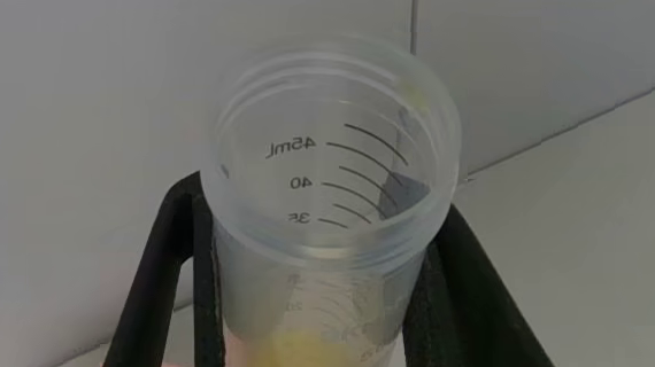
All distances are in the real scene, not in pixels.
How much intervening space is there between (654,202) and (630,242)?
33 mm

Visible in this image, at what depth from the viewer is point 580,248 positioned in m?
0.419

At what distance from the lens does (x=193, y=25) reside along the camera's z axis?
0.296 meters

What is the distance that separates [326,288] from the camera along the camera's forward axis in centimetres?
10.1

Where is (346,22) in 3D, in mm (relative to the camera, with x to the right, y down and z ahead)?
(7, -72, 338)

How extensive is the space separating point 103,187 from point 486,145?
231 mm

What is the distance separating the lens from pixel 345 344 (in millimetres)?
112

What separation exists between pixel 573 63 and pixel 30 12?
1.003 ft

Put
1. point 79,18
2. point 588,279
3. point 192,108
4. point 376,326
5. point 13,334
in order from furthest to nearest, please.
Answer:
point 588,279
point 13,334
point 192,108
point 79,18
point 376,326

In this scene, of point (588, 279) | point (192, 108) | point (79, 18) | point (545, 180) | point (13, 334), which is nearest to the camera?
point (79, 18)

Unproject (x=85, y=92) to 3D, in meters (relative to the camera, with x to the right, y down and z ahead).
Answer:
(-0.097, -0.037, 0.289)

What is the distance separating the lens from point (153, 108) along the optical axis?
311 mm

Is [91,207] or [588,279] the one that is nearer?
[91,207]

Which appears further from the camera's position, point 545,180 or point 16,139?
point 545,180

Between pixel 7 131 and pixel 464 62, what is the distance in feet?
0.755

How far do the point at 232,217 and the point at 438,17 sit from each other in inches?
11.28

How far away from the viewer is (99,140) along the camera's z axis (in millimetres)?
306

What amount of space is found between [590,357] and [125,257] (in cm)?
23.3

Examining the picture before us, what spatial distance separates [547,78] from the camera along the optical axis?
439 millimetres

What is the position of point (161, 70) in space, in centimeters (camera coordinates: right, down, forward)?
(-6.9, -4.6, 30.1)

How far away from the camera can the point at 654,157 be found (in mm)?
458

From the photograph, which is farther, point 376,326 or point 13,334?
point 13,334

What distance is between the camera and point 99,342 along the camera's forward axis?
388 millimetres
